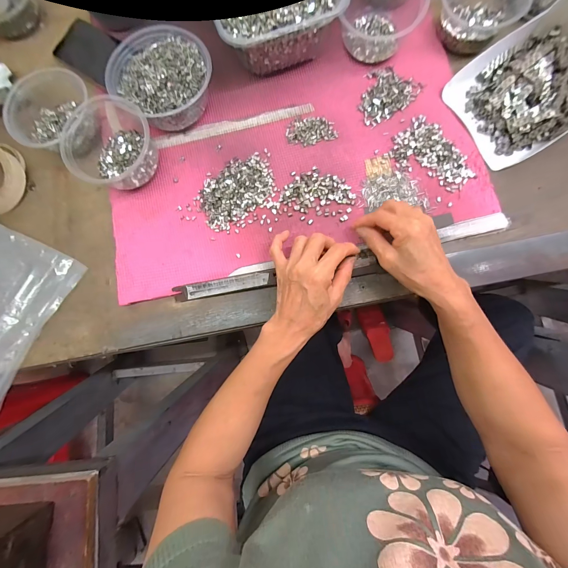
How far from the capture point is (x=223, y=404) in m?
0.320

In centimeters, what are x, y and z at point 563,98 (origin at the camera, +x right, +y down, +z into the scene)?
(36.1, -24.0, 36.0)

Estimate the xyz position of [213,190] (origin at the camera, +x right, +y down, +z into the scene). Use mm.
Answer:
(-99, -132, 390)

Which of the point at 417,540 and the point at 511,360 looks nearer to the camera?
the point at 417,540

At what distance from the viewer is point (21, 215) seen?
405mm

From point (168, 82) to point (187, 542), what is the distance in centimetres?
49.4

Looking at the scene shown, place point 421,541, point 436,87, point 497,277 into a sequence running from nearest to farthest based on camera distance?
point 421,541 < point 497,277 < point 436,87

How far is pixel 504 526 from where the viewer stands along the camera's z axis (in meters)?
0.232

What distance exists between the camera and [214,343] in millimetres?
1067

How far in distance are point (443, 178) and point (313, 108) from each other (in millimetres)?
210

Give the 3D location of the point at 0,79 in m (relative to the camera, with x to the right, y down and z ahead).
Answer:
(-0.439, -0.316, 0.430)

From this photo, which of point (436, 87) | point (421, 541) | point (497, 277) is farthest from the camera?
point (436, 87)

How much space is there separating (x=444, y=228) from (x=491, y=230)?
61mm

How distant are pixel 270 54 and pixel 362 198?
231mm

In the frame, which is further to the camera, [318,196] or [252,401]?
[318,196]

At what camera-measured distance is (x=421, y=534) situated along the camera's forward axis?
0.733 ft

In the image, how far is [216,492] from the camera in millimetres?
295

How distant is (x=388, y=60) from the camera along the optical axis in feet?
1.334

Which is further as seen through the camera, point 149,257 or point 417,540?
point 149,257

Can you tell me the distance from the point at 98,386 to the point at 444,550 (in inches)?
34.78

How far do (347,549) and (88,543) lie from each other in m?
0.377

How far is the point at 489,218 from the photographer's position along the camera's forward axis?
0.367m

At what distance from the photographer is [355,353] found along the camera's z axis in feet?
3.337
